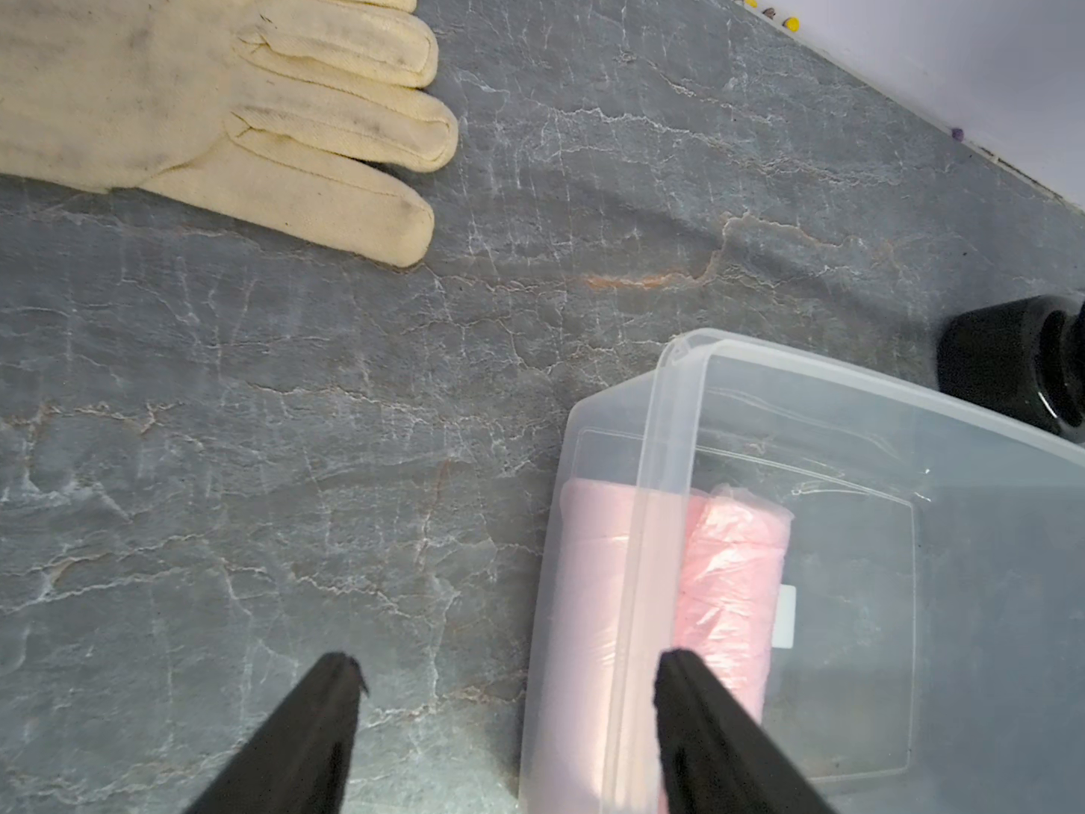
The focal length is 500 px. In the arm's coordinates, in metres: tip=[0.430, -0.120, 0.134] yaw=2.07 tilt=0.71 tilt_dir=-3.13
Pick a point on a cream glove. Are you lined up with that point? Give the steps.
Cream glove: at (125, 84)
Where the gripper would land if lowered straight down: (387, 571)
Error right in the picture ≈ -0.098 m
Error up in the picture ≈ 0.164 m
Picture right, in the arm's axes = (cos(yaw), sin(yaw)) = (cos(2.07), sin(2.07)) = (-0.479, 0.878)
Picture up, in the arm's axes = (-sin(yaw), cos(yaw)) = (-0.878, -0.479)
Move = error right · picture right + error up · picture up = -0.098 · (-0.479, 0.878) + 0.164 · (-0.878, -0.479) = (-0.097, -0.165) m
New position = tip + move = (0.430, -0.120) + (-0.097, -0.165) = (0.333, -0.285) m
Length of the move = √((-0.097)² + (-0.165)²) = 0.191 m
Lined up (within 0.02 m)? 0.191 ≥ 0.02, so no
